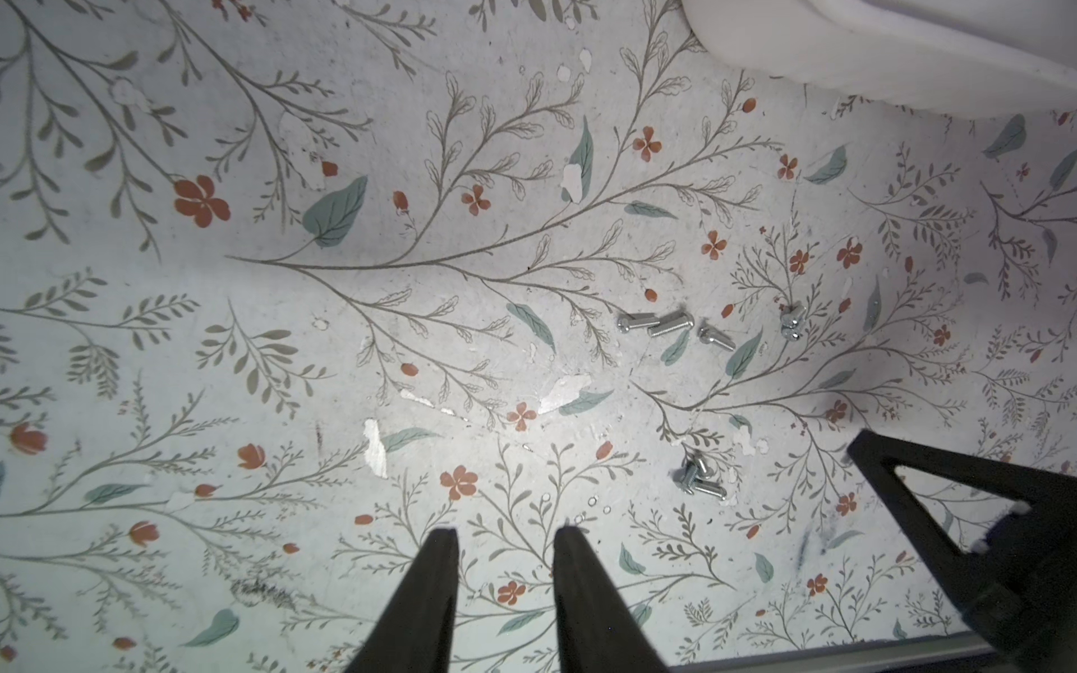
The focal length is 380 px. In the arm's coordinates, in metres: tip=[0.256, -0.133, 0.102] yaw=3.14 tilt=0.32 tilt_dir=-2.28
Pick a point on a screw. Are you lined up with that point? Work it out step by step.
Screw: at (679, 321)
Going straight down, the gripper lands at: (471, 396)
Offset right in the picture ≈ 0.110 m
Offset up in the picture ≈ 0.031 m
Picture right, in the arm's axes = (cos(yaw), sin(yaw)) = (cos(3.14), sin(3.14)) = (-1.000, 0.002)
Picture up, in the arm's axes = (-sin(yaw), cos(yaw)) = (-0.002, -1.000)
Move = offset right * picture right + offset up * picture up = 0.110 * (-1.000, 0.002) + 0.031 * (-0.002, -1.000) = (-0.110, -0.031) m
Target = tip + move = (0.256, -0.133) + (-0.110, -0.031) = (0.146, -0.164) m
Length of the move = sqrt((-0.110)^2 + (-0.031)^2) = 0.114 m
Lined up (within 0.02 m)? 0.114 >= 0.02, so no
